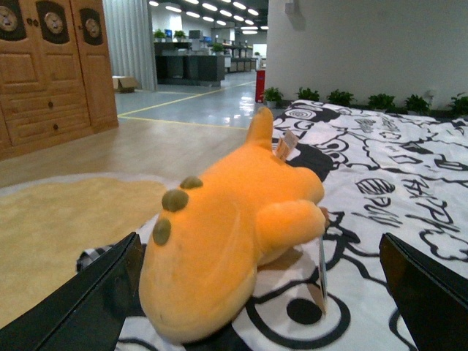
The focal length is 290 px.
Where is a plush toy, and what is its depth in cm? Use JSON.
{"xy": [231, 219], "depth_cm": 26.1}
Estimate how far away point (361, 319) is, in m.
0.272
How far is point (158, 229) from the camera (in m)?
0.229
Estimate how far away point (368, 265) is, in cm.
34.7
